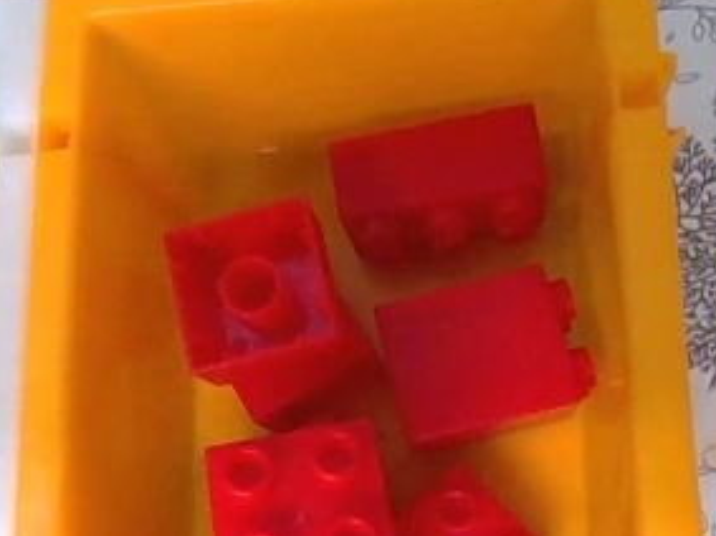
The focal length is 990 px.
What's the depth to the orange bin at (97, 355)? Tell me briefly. 19.3 centimetres, roughly.
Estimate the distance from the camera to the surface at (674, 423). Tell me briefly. The camera is 16.7 centimetres from the surface at (674, 423).
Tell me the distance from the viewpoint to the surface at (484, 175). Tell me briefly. About 22.7 centimetres from the camera.
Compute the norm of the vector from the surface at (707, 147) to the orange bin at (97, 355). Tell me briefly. 16.0 centimetres or so.
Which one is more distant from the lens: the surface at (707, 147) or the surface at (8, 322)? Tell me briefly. The surface at (707, 147) lies farther out.
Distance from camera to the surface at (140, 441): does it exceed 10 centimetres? yes
